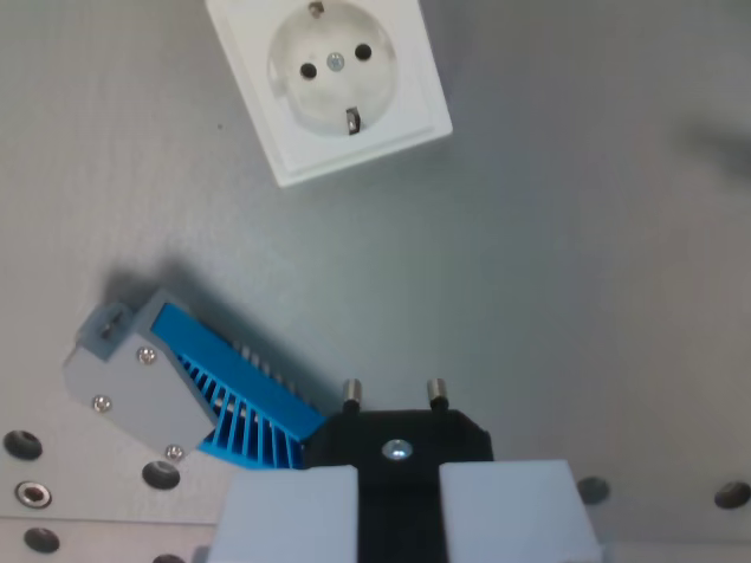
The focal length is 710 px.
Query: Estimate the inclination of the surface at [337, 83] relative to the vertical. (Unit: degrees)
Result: 85 deg
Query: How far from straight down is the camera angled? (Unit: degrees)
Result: 25 deg
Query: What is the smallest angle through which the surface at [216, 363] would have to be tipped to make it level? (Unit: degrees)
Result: 89 deg
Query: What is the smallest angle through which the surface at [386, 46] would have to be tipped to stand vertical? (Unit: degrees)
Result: 24 deg
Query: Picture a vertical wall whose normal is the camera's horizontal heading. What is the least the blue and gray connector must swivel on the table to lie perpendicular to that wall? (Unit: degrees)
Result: 47 deg
